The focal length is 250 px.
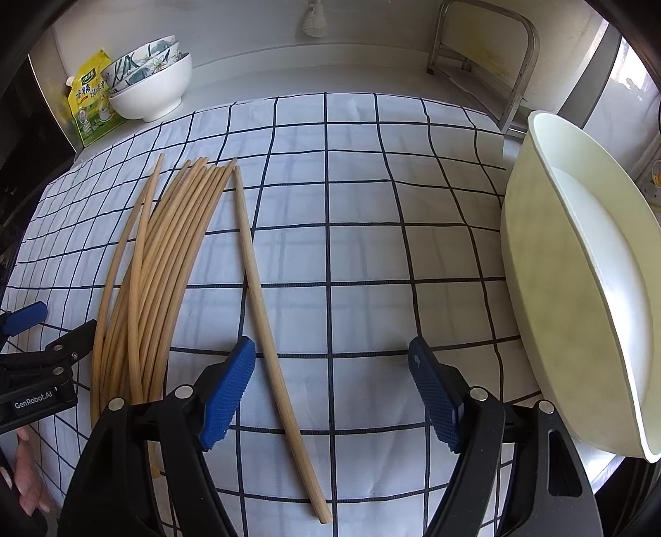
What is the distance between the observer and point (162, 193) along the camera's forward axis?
172mm

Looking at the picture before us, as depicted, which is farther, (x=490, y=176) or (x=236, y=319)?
(x=490, y=176)

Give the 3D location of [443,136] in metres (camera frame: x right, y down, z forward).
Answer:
(0.102, -0.133, 0.189)

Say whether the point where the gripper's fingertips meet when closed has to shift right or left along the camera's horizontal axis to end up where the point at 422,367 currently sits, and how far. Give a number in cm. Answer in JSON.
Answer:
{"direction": "right", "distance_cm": 3.6}

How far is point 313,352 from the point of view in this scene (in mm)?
123

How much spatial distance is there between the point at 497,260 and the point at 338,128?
0.556ft

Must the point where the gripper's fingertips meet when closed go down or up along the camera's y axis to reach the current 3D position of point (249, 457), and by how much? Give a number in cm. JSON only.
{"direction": "down", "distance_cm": 5.0}

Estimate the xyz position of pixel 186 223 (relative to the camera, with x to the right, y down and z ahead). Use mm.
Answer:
(-101, -40, 152)

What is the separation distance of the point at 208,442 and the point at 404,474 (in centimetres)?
9.3

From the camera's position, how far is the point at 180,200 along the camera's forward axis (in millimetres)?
158

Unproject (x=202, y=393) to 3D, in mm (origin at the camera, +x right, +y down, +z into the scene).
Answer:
(-44, 38, 72)

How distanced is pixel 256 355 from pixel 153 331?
0.216ft

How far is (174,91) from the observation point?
0.219 metres

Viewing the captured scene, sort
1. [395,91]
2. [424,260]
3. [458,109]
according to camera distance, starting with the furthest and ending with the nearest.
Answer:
1. [395,91]
2. [458,109]
3. [424,260]

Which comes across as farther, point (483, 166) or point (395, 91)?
point (395, 91)

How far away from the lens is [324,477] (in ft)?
0.314

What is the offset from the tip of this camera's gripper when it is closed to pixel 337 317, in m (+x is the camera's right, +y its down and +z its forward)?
(0.002, -0.018, 0.001)

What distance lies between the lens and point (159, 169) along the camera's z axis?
176mm

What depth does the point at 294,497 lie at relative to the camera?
0.090m

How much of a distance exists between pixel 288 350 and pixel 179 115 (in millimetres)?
345

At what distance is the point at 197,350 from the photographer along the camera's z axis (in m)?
0.121

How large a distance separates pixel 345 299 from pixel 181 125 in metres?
0.251

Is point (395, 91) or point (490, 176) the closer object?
point (490, 176)

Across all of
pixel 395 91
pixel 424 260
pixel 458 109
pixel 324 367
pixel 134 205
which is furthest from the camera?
pixel 395 91

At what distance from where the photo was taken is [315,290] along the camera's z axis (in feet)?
0.448

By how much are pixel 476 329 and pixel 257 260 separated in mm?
132

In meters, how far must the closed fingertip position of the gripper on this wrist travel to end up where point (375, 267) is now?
0.052
